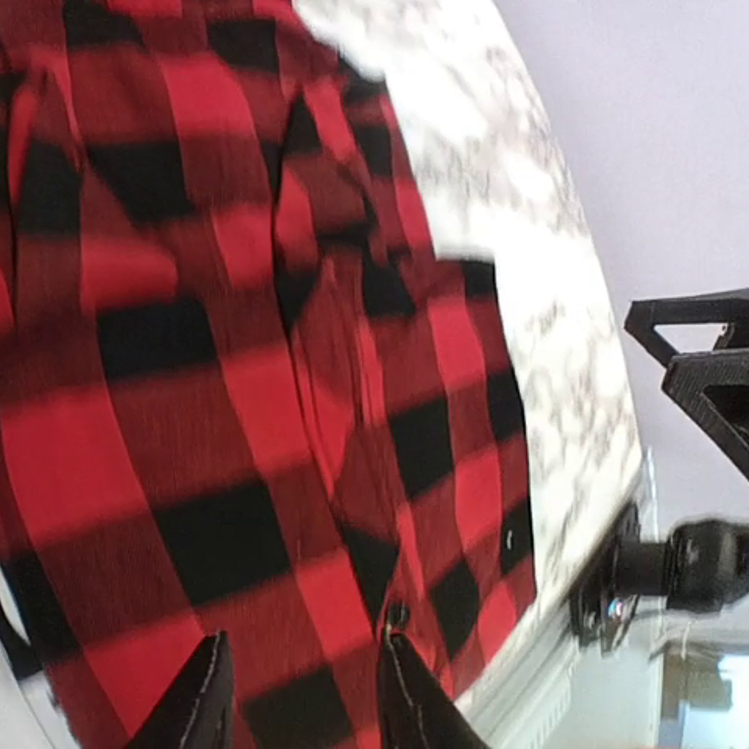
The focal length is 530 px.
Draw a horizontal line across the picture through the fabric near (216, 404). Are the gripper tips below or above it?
The gripper tips appear below the fabric near (216, 404) in the picture.

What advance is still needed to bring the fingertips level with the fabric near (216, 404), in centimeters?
8.9 cm or so.

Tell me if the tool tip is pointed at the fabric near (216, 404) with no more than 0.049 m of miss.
yep

